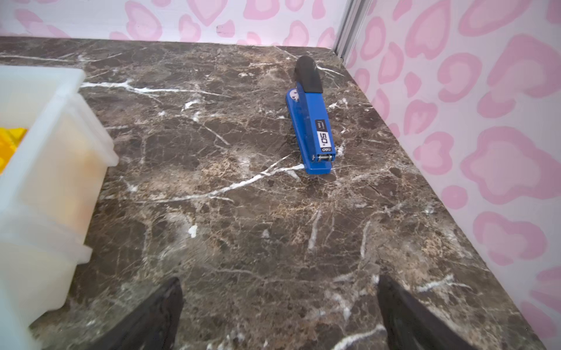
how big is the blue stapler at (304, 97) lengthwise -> about 14.8 cm
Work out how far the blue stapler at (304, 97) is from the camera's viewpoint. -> about 24.5 cm
